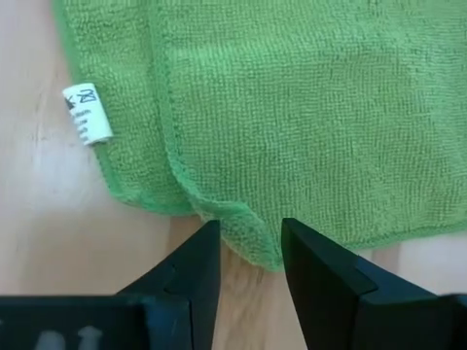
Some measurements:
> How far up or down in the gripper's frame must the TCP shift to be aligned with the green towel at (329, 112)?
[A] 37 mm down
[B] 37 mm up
B
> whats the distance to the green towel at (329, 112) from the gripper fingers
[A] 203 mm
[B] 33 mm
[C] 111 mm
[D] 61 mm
D
